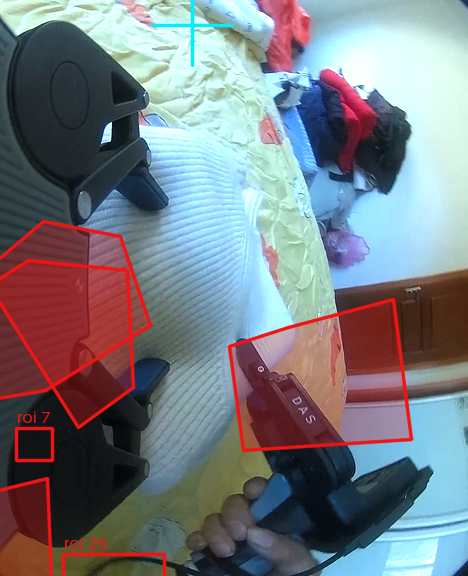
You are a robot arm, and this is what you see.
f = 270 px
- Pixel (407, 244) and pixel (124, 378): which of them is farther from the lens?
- pixel (407, 244)
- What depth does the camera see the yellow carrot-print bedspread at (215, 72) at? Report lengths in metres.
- 0.333 m
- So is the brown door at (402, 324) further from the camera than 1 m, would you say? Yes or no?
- yes
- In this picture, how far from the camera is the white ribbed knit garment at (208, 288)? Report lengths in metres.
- 0.171 m
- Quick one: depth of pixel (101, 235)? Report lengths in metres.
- 0.113 m
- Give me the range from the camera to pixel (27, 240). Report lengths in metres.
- 0.042 m
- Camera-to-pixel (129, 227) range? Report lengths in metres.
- 0.126 m
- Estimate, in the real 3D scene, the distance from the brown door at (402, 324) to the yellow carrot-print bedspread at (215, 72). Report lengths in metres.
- 2.395 m
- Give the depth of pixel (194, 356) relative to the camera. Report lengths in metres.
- 0.153 m
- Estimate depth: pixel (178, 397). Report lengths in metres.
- 0.136 m
